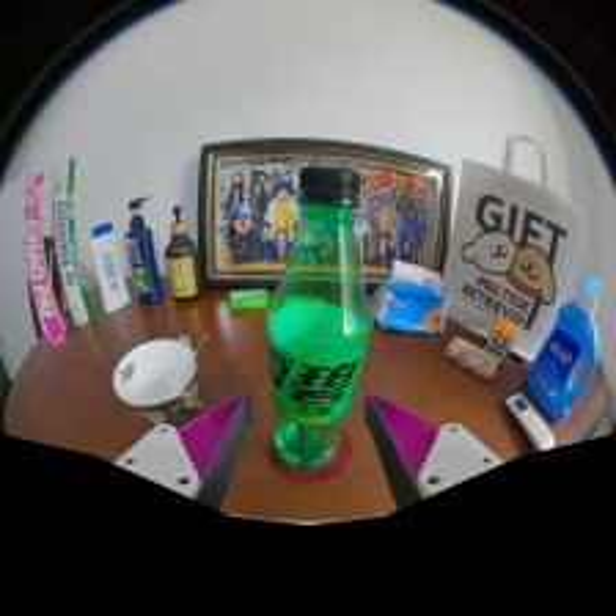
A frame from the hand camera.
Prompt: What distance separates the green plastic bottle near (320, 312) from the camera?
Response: 117 millimeters

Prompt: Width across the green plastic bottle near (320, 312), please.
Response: 58 millimeters

